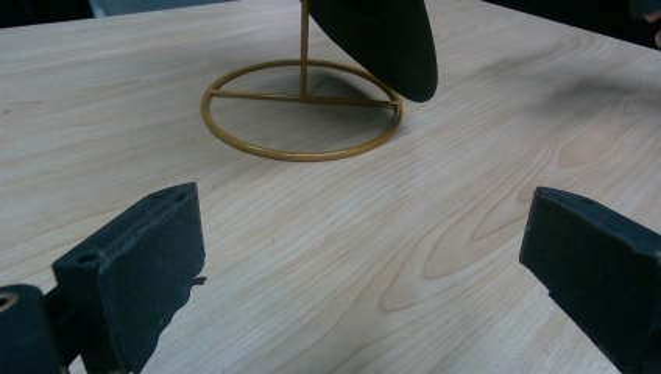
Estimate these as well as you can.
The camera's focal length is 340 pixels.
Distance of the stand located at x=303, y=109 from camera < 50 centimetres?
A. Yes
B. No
A. Yes
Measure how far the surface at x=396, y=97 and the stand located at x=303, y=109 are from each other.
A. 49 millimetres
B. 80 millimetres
B. 80 millimetres
